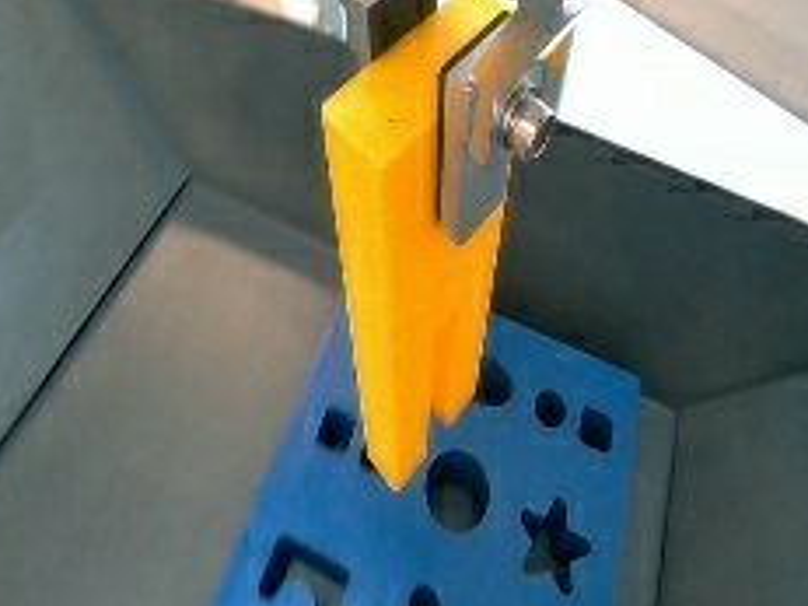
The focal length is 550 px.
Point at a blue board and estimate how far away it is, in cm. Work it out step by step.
Location: (487, 590)
Opposite edges: (256, 501), (621, 544)
Span in pixels = √((621 − 256)² + (544 − 501)²) = 368 px
True span ≈ 23.8 cm
Distance from the camera = focal length × true span ÷ span in pixels = 550 × 23.8 ÷ 368 = 35.6 cm
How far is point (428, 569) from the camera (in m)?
0.342
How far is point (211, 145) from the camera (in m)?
0.514
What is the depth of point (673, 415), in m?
0.442
